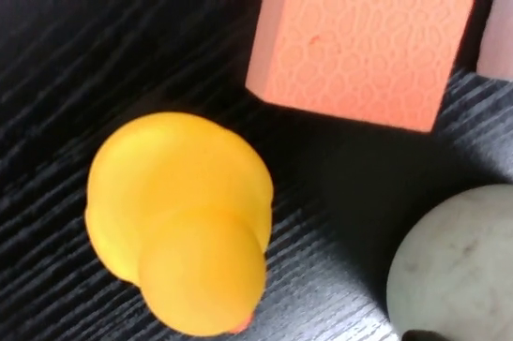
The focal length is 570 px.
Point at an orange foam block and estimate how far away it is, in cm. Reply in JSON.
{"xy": [399, 80], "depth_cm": 10.7}
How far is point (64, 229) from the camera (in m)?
0.14
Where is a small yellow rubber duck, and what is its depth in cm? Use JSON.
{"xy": [180, 189], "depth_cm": 12.0}
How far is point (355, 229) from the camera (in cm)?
15.5
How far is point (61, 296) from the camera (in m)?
0.15
